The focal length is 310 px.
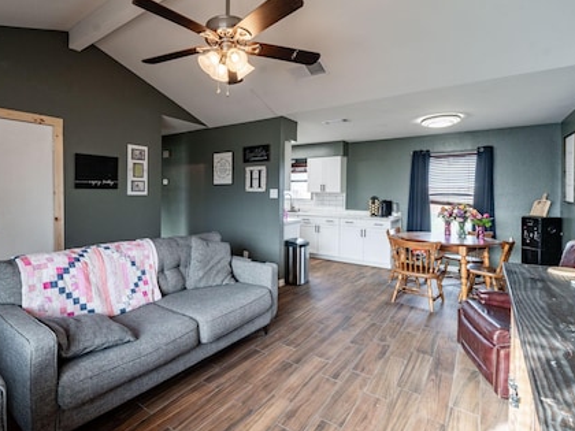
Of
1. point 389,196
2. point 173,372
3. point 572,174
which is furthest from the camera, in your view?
point 389,196

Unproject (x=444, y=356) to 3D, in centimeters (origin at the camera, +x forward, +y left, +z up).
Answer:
(278, -121, -112)

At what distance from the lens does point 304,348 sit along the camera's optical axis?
274cm

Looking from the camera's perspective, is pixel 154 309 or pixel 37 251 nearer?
pixel 154 309

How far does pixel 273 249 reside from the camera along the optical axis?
14.6ft

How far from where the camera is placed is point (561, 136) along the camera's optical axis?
4917mm

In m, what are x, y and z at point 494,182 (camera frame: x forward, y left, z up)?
(5.49, -3.18, 0.54)

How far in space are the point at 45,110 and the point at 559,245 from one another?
6374 mm

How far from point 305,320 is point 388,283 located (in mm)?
1857

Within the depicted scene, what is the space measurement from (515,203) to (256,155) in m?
4.05

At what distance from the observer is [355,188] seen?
659cm

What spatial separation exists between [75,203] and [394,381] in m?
3.51

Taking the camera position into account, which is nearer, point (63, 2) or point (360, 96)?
point (63, 2)

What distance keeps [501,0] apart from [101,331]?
133 inches

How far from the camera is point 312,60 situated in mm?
2170

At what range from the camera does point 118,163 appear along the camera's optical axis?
3.67 metres

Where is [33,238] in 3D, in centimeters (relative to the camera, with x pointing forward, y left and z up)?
(290, 263, -24)

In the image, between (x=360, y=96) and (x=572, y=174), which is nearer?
(x=360, y=96)

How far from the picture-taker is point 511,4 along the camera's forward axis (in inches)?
93.9

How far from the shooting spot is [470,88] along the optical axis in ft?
10.9

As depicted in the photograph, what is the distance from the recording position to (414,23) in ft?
8.56

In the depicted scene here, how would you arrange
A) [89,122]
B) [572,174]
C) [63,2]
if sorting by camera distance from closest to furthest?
1. [63,2]
2. [89,122]
3. [572,174]

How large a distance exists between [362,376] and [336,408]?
0.43m
